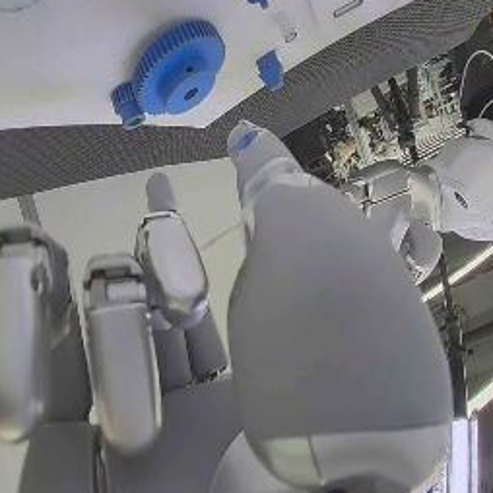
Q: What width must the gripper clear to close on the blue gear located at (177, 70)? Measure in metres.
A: Just about 0.058 m.
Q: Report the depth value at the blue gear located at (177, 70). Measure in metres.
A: Roughly 0.140 m.
